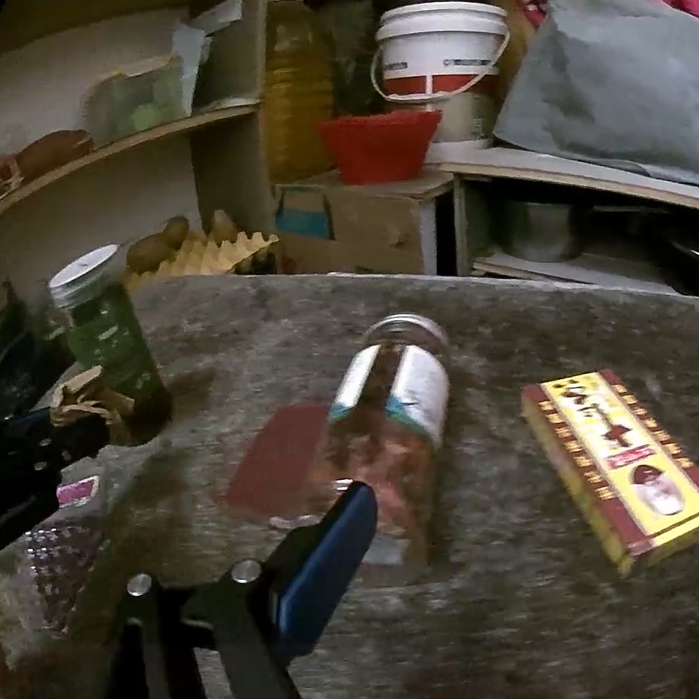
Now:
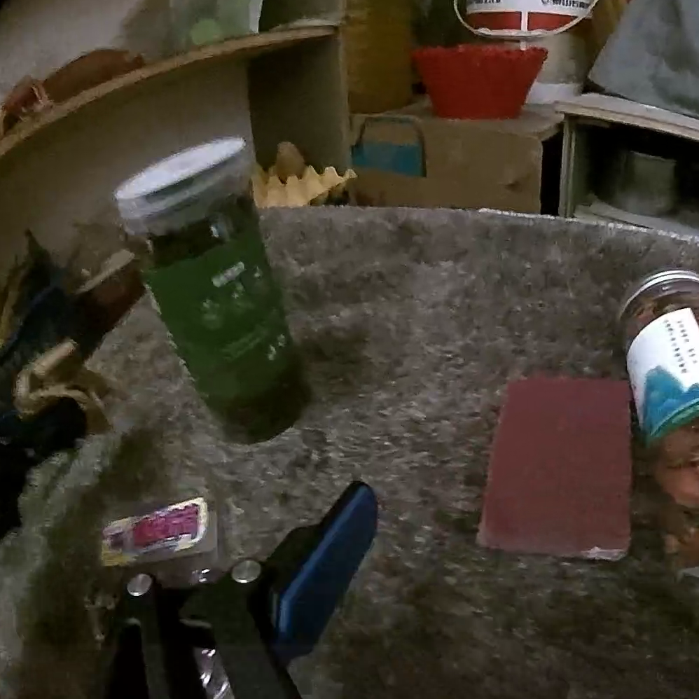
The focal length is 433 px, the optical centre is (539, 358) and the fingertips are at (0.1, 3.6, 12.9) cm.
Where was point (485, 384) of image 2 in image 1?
[271, 410]
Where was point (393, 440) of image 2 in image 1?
[206, 446]
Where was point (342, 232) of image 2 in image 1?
[223, 297]
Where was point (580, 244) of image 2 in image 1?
[387, 298]
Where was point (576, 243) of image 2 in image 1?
[384, 297]
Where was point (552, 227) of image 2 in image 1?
[369, 285]
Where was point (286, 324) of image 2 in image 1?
[154, 367]
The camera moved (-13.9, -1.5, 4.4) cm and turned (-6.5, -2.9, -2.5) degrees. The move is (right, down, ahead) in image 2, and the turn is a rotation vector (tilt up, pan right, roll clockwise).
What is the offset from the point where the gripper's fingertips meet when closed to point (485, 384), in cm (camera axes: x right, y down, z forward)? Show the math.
In image 1: (271, 410)
Lens distortion: too large to triangulate
Depth by eye ≈ 21.0 cm
Right of the camera = (x - centre x) * depth / focal length = (485 - 539) * 21.0 / 433 = -2.6 cm
Down from the camera = (y - centre y) * depth / focal length = (384 - 358) * 21.0 / 433 = 1.3 cm
From the fingertips = (right, down, depth) - fingertips = (-2.6, 1.3, 21.0) - (0.1, 3.6, 12.9) = (-2.7, -2.3, 8.1) cm
Between the fingers? no
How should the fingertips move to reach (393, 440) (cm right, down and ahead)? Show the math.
In image 1: (206, 446)
Lens distortion: too large to triangulate
Depth by eye ≈ 18.0 cm
Right of the camera ≈ -6.4 cm
Down from the camera ≈ 3.6 cm
From the fingertips = (right, down, depth) - fingertips = (-6.4, 3.6, 18.0) - (0.1, 3.6, 12.9) = (-6.5, 0.0, 5.1) cm
Between the fingers? no
